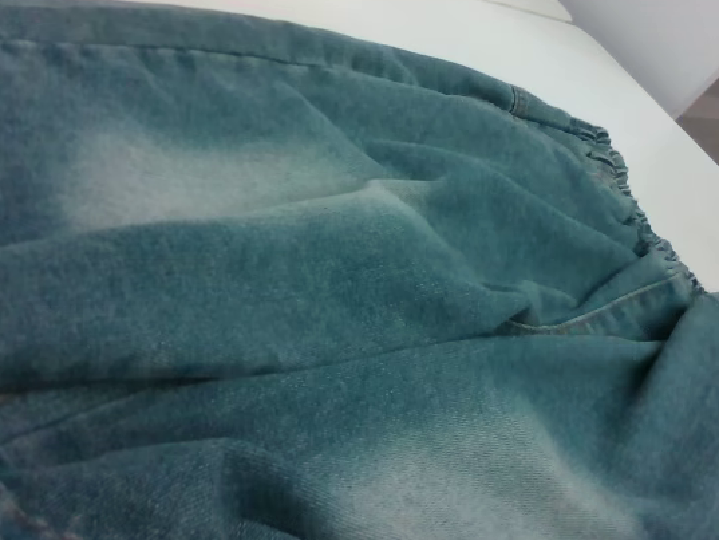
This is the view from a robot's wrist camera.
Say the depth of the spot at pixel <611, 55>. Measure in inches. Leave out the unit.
39.0
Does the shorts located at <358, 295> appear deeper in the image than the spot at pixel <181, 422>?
Yep.
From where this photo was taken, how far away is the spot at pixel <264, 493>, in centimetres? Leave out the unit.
23.5
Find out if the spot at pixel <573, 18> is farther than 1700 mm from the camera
Nope.
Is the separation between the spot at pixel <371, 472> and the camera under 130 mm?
Nope.
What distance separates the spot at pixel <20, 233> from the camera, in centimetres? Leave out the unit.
26.1
